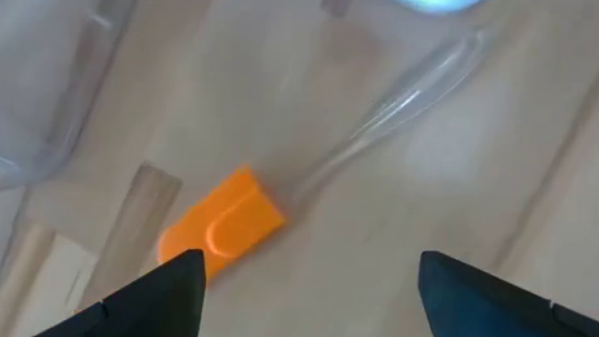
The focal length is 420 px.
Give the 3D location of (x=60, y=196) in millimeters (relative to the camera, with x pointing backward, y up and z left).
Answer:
(-198, -14, 117)

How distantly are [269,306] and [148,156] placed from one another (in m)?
0.09

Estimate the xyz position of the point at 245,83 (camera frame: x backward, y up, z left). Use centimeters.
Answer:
(-19.0, 3.8, 2.4)

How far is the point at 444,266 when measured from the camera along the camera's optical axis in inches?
3.76

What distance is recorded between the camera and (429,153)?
0.19 m

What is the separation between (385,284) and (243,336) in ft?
0.24

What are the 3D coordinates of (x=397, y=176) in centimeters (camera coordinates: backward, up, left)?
(-18.7, -0.4, -4.3)

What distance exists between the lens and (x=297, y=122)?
18.9cm

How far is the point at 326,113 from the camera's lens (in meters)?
0.19

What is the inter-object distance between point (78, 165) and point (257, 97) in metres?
0.09

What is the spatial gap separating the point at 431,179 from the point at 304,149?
0.06m

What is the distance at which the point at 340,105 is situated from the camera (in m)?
0.19

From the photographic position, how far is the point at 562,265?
18.5 centimetres

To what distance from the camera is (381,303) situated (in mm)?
190

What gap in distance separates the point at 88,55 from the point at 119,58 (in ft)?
0.05

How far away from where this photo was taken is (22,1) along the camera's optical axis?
195 millimetres

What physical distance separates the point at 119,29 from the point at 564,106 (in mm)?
197

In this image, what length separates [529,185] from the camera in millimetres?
184
